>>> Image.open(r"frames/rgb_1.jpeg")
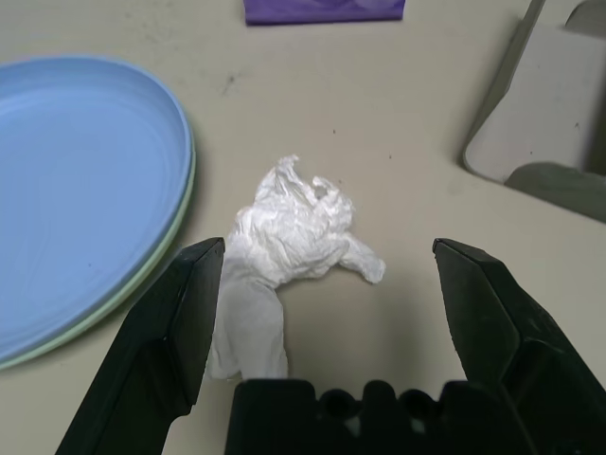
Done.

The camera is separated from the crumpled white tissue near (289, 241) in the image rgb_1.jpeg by sixteen centimetres.
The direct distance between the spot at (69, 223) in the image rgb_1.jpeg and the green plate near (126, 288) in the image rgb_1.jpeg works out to six centimetres.
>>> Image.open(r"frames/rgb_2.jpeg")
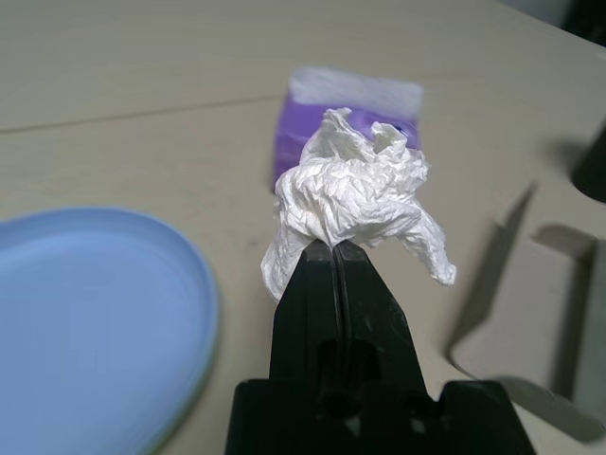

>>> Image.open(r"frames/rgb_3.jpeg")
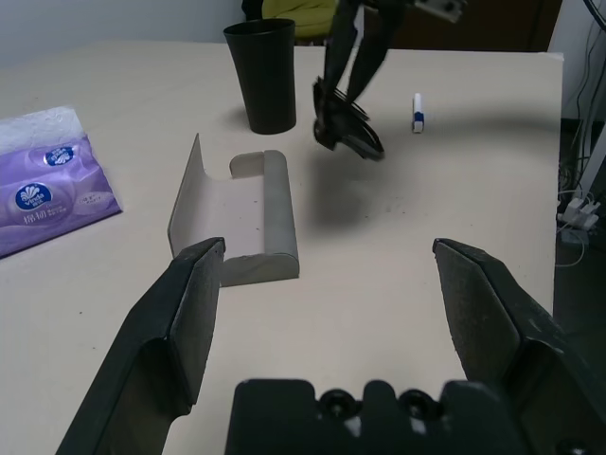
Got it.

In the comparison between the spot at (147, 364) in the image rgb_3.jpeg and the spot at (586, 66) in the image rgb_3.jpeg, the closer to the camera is the spot at (147, 364) in the image rgb_3.jpeg.
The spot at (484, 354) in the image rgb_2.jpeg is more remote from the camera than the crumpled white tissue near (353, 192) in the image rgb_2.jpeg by eleven centimetres.
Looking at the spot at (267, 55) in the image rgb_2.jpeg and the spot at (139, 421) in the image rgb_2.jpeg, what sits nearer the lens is the spot at (139, 421) in the image rgb_2.jpeg.
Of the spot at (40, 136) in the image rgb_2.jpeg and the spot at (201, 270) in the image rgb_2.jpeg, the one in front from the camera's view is the spot at (201, 270) in the image rgb_2.jpeg.
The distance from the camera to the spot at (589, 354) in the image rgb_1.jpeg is sixteen centimetres.
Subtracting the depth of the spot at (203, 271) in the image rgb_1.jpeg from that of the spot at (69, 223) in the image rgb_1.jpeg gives nine centimetres.
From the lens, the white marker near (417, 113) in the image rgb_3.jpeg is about forty-four centimetres away.
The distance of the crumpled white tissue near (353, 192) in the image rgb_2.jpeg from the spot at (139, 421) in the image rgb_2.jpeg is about sixteen centimetres.
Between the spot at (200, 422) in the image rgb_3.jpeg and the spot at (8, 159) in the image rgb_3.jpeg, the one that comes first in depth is the spot at (200, 422) in the image rgb_3.jpeg.
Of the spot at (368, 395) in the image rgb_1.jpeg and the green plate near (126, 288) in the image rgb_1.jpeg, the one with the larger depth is the green plate near (126, 288) in the image rgb_1.jpeg.
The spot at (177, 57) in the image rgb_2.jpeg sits fifty-four centimetres from the camera.
